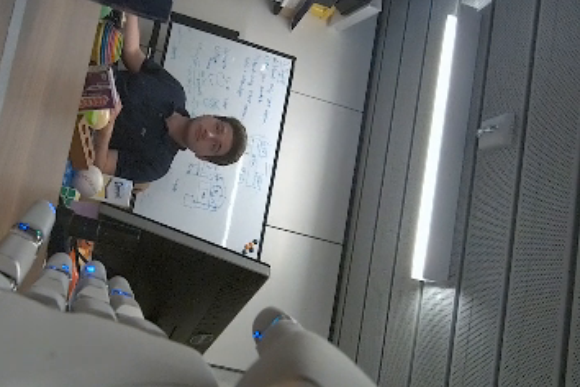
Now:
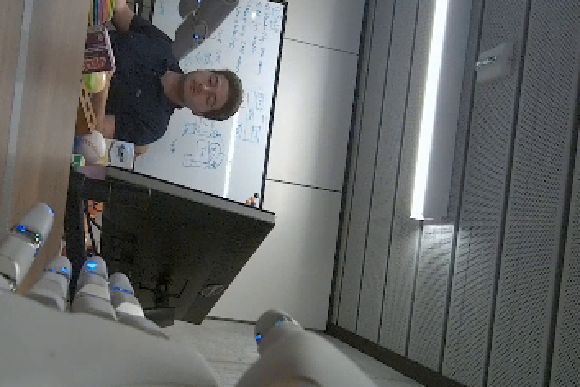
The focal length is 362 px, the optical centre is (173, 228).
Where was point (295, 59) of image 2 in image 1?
[301, 112]
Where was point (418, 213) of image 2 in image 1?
[419, 274]
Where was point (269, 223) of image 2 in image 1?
[263, 275]
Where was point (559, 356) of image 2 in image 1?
out of view
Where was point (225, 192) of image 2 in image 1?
[223, 237]
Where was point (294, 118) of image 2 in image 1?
[297, 168]
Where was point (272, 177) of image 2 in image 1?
[273, 224]
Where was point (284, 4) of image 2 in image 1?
[292, 59]
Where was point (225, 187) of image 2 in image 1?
[224, 231]
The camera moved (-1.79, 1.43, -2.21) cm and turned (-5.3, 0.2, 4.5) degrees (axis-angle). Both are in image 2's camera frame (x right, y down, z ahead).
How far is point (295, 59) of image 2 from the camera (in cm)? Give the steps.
Match in image 1: (301, 112)
Lens distortion: small, but non-square pixels can throw off triangulation
Estimated depth ≈ 234.7 cm
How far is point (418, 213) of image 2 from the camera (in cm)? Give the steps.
Match in image 1: (419, 274)
Lens distortion: small
With the camera's turn undone = (419, 274) rotated by (5.3, -0.2, -4.5) degrees = (417, 221)
Parallax in y = 221 − 213 = 8 px, too small to triangulate
Estimated depth ≈ 167.8 cm
